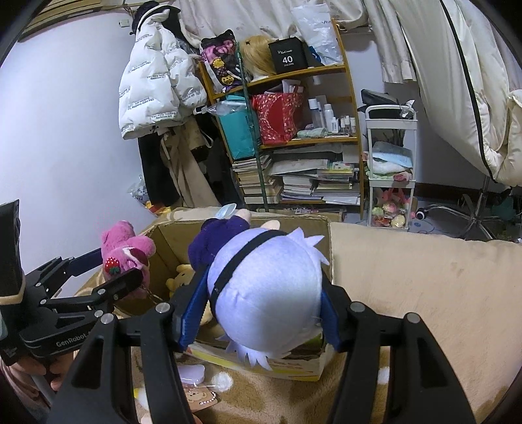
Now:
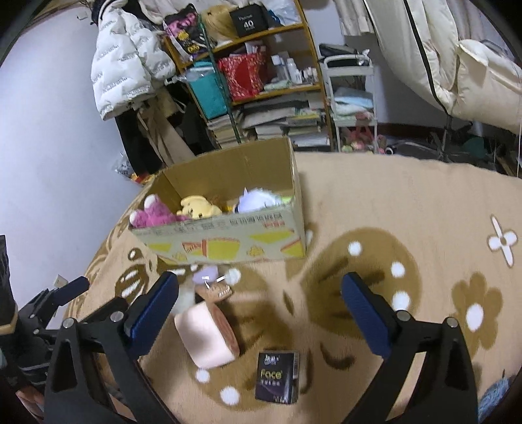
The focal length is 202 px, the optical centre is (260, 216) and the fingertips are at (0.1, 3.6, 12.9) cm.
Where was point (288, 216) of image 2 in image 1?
[309, 366]
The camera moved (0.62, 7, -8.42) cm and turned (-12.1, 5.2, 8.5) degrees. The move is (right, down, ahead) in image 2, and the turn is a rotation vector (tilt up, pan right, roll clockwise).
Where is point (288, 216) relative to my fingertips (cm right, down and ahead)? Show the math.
Same point in image 1: (309, 366)
Lens distortion: too large to triangulate
Depth by eye ≈ 20.9 cm
Right of the camera = (x − centre x) × depth / focal length = (288 − 260) × 20.9 / 202 = 2.9 cm
Down from the camera = (y − centre y) × depth / focal length = (216 − 216) × 20.9 / 202 = 0.0 cm
From the fingertips = (right, down, depth) − fingertips = (2.9, 0.0, 20.9) − (0.1, 3.6, 12.9) = (2.8, -3.6, 8.0) cm
If I closed now, would that point be between the fingertips? no
